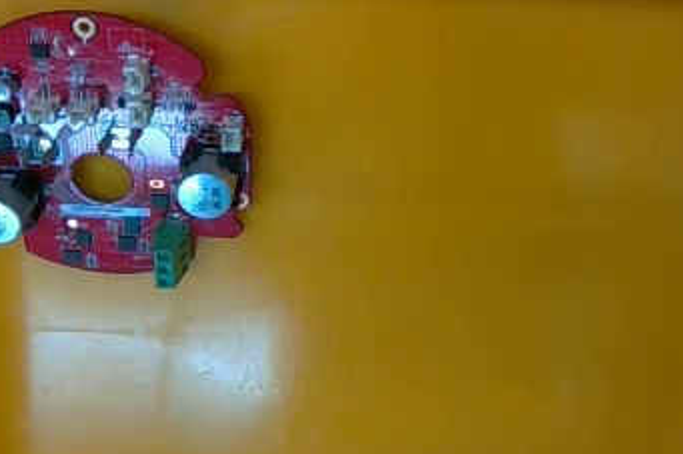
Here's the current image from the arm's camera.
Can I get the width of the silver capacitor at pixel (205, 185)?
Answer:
1.5 cm
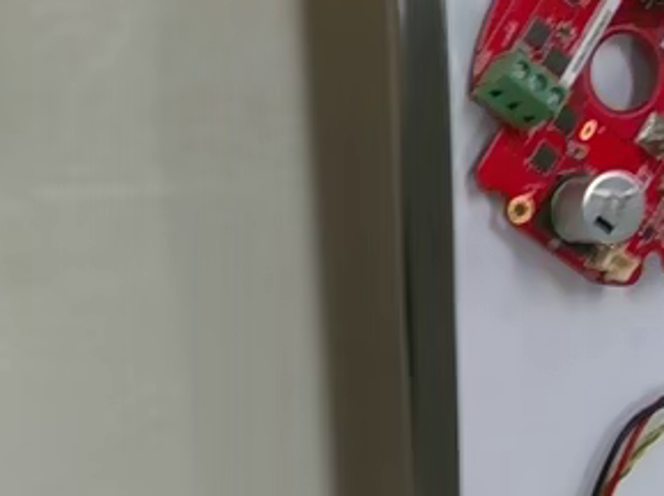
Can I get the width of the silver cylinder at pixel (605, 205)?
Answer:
2.0 cm
